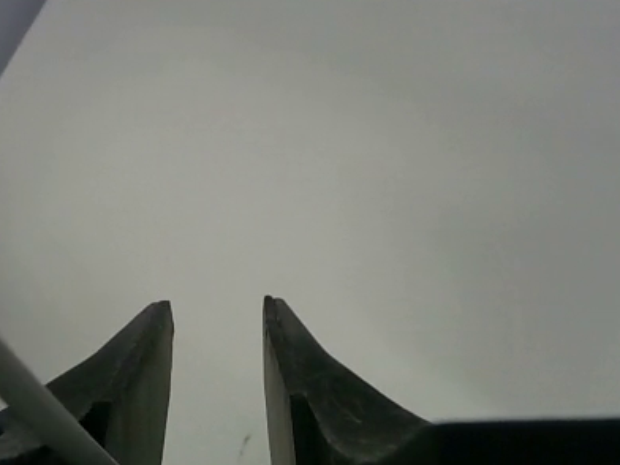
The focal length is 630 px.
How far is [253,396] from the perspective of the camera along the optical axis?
293 mm

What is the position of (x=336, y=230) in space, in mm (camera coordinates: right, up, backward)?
(12, 1, -301)

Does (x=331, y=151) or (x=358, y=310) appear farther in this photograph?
(x=331, y=151)

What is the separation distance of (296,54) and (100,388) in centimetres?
29.5

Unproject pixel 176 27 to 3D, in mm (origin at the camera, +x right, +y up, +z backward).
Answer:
(-93, 143, -429)

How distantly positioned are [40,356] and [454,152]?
11.16 inches

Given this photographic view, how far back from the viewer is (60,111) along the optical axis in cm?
47.4

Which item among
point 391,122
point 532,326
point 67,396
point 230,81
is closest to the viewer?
point 67,396

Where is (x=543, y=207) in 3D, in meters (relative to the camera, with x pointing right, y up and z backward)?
(0.090, 0.010, -0.254)

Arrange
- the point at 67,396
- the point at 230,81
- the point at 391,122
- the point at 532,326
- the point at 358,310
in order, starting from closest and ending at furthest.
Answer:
the point at 67,396
the point at 532,326
the point at 358,310
the point at 391,122
the point at 230,81

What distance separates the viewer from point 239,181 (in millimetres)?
345

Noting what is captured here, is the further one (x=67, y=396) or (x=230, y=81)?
(x=230, y=81)

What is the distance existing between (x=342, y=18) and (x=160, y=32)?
0.509 ft

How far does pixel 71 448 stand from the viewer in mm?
65

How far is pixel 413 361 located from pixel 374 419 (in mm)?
185

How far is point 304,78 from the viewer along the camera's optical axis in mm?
346

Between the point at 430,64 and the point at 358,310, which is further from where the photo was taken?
the point at 430,64

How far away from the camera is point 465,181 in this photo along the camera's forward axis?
27.5 centimetres

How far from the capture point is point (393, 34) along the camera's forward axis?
12.73 inches

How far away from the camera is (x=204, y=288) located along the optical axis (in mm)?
332

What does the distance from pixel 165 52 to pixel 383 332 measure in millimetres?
263

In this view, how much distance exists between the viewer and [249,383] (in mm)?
297

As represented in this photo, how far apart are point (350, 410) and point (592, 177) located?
19.8 centimetres
